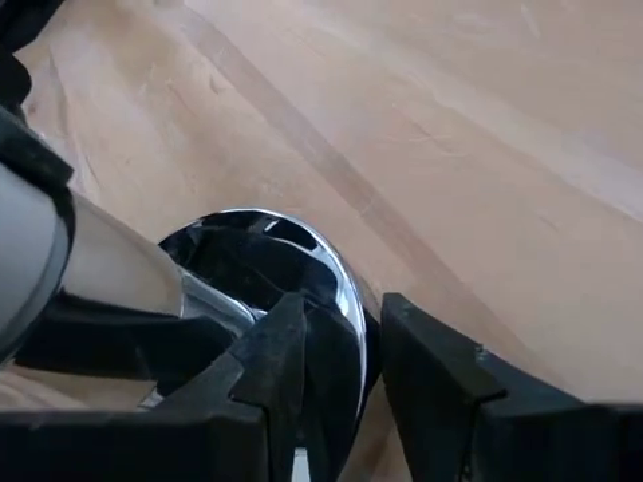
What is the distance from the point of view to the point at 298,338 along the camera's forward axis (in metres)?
0.08

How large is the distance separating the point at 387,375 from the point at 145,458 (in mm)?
72

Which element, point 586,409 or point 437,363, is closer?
point 586,409

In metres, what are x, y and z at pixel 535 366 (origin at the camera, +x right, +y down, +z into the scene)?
(0.041, 0.024, 0.085)

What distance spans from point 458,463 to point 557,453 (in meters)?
0.03

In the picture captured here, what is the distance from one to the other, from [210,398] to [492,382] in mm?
39

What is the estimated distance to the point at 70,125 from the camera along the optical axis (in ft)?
0.69

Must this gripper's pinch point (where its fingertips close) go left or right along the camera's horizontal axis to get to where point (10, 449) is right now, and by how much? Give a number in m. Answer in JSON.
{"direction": "left", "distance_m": 0.032}

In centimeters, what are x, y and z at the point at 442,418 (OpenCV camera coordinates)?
(2.0, 2.9, 7.2)

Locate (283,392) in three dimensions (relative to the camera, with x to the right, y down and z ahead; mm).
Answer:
(-6, 23, 65)

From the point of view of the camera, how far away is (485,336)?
9.1 cm

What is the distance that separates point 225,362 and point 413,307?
0.139 feet

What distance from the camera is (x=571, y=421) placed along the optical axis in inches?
1.68

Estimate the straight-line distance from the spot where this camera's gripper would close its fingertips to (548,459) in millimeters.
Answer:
66

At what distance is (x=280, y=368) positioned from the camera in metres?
0.07

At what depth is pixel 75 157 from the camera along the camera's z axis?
19.5 centimetres

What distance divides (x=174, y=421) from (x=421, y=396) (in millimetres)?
58

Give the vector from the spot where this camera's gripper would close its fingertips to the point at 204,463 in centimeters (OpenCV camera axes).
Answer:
(-1.6, 0.0, -7.4)

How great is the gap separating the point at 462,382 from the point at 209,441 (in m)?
0.04

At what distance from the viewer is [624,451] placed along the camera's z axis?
0.04 metres

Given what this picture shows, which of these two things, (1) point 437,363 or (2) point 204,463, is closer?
(2) point 204,463

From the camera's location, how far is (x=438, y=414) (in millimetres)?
74

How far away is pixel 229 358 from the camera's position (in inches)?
2.77
